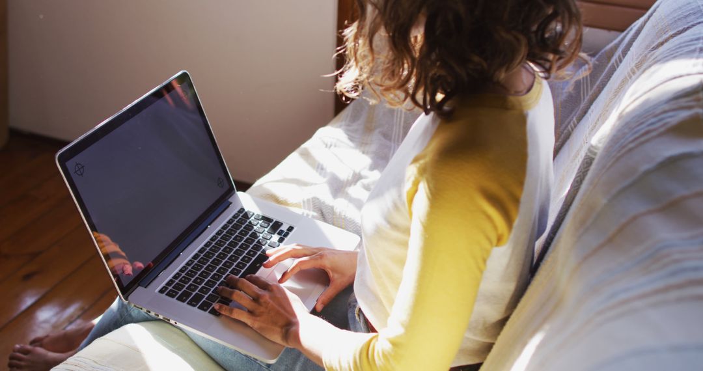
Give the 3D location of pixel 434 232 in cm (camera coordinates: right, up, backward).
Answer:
(8, -5, -60)

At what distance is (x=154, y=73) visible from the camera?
6.86 ft

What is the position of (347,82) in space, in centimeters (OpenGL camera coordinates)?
(-1, 15, -86)

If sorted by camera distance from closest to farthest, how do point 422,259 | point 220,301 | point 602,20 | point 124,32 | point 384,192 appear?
point 422,259 < point 384,192 < point 220,301 < point 602,20 < point 124,32

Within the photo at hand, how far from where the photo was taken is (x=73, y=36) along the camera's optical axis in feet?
6.94

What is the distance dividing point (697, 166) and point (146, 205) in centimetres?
83

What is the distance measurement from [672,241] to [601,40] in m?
1.31

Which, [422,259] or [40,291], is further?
[40,291]

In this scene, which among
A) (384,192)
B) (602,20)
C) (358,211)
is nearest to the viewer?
(384,192)

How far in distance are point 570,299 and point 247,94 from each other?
163cm

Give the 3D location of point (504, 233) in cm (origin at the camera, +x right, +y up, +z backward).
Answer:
(16, -5, -63)

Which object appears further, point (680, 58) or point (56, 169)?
point (56, 169)

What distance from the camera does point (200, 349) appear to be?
1.01 metres

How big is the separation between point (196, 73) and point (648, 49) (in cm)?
146

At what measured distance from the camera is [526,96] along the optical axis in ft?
2.26

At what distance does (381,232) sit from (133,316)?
53 cm

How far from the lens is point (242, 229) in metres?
1.14

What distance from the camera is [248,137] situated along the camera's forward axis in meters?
2.10

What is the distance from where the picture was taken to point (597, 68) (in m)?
1.47

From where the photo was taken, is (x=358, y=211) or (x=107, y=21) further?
(x=107, y=21)

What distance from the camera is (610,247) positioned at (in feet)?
1.71

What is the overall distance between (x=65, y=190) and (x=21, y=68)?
1.78 feet

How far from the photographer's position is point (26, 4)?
211 centimetres
